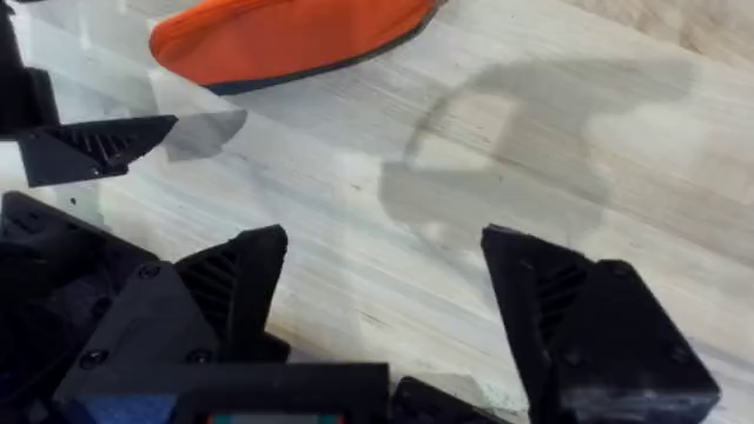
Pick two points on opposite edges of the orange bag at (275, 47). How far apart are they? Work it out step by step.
True size ≈ 19.4 cm
Edges: (151, 47), (391, 47)
Size in pixels = 391 - 151 = 240 px
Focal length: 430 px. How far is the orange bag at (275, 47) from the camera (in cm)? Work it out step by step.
Depth = focal length · true size / size in pixels = 430 · 19.4 / 240 = 34.8 cm
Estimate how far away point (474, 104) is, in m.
0.377
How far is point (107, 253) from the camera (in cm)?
48.7
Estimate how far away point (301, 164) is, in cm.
42.4
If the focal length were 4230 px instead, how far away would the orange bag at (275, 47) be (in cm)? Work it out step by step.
Depth = focal length · true size / size in pixels = 4230 · 19.4 / 240 = 341.9 cm
